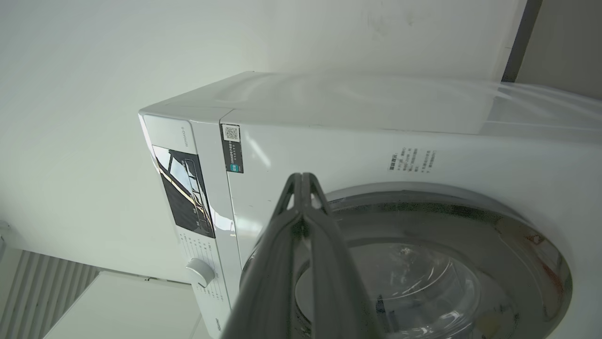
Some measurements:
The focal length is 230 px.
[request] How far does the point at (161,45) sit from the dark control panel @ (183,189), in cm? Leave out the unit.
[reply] 77.8
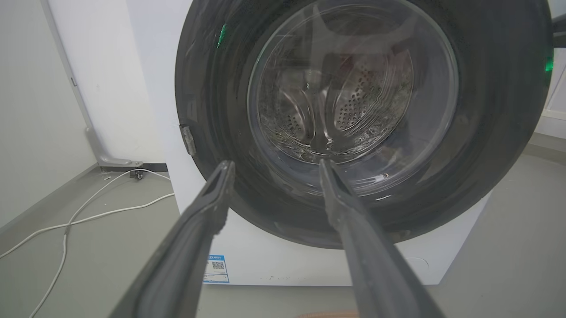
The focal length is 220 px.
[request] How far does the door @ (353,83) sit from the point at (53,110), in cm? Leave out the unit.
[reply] 112.3
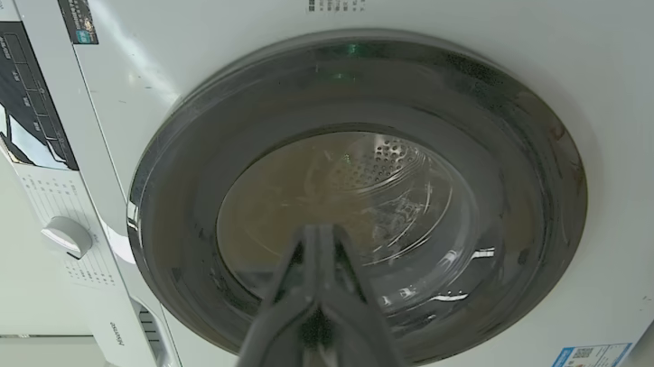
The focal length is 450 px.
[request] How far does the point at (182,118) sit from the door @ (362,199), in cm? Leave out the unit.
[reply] 25.4
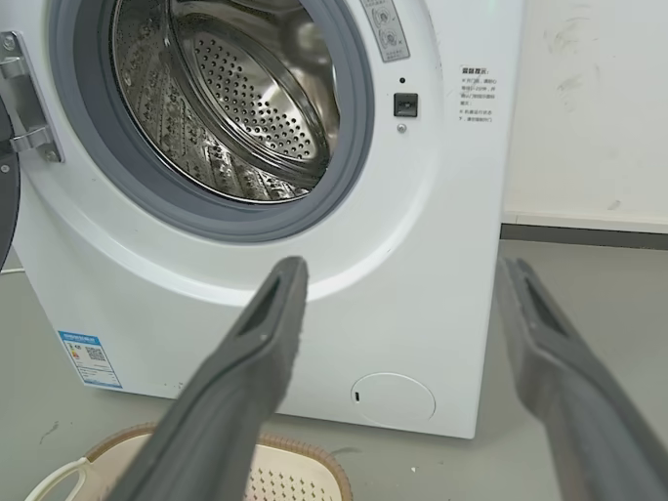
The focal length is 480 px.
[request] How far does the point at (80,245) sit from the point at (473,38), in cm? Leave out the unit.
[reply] 52.3
